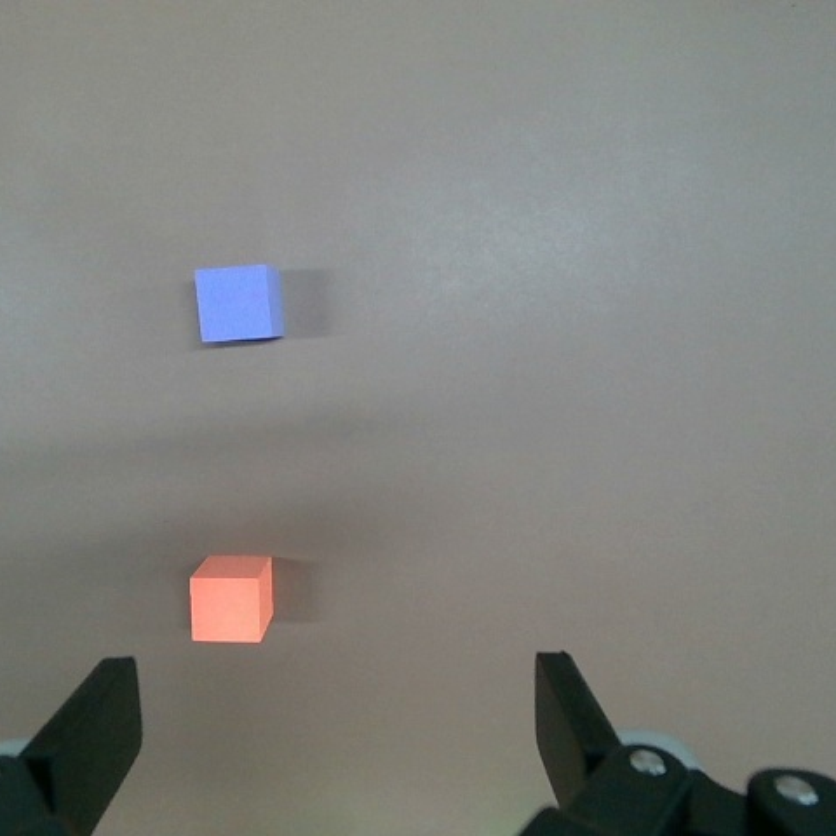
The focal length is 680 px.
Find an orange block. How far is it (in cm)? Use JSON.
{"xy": [232, 584], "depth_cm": 59.4}
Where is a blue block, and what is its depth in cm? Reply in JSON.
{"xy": [235, 296], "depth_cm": 55.1}
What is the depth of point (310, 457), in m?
0.63
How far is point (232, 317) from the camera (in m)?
0.55
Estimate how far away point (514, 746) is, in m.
0.67
